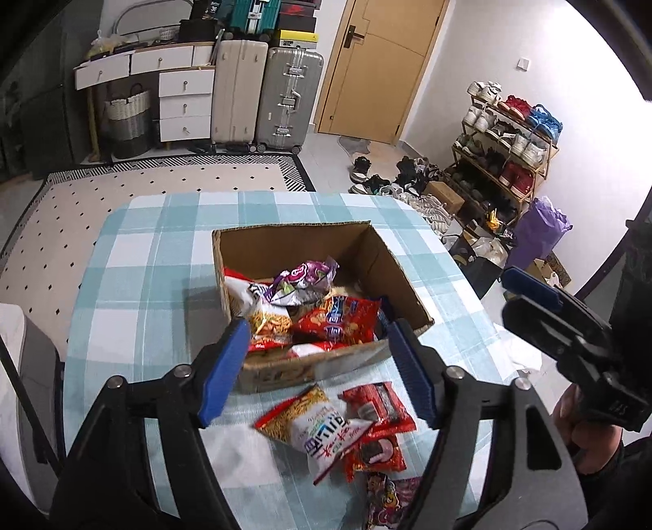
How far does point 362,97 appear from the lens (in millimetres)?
1955

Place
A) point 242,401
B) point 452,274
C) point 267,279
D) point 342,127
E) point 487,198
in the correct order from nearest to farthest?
1. point 242,401
2. point 267,279
3. point 452,274
4. point 487,198
5. point 342,127

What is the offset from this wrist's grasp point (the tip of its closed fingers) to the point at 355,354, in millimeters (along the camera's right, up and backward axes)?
(34, -56, -86)

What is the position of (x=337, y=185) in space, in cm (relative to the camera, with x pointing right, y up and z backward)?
(11.5, 43.5, -149.6)

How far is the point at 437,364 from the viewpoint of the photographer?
8.0 cm

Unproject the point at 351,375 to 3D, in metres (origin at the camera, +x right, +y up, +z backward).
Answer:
(0.040, -0.148, -0.285)

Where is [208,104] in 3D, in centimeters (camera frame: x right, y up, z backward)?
(-67.8, 93.5, -122.8)

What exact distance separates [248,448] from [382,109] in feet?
8.532

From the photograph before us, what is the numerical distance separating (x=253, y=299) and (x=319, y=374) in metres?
0.104

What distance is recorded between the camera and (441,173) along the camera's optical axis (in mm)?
1702

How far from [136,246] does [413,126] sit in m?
2.686

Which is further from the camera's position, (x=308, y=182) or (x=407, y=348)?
(x=308, y=182)

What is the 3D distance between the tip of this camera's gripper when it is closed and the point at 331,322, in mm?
129

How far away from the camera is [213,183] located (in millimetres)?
1228

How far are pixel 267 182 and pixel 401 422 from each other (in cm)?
132.1

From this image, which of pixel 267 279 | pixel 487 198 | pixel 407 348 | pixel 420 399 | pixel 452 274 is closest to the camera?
pixel 420 399

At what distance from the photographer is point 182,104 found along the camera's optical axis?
1161 mm

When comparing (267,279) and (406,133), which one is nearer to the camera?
(267,279)

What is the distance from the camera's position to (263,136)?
4.940ft

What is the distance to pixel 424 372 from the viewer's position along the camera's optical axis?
0.078 meters

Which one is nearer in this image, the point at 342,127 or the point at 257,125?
the point at 257,125

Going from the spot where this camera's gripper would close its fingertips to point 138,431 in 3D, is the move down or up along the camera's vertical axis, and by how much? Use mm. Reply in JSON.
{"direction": "down", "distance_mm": 26}

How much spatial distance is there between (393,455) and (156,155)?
1.840 meters

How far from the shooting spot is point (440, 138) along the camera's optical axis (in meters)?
1.958

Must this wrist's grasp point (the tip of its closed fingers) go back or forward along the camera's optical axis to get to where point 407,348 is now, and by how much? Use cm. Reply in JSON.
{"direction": "back", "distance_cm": 3.6}

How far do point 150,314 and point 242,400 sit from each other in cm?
16.3

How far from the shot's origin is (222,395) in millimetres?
78
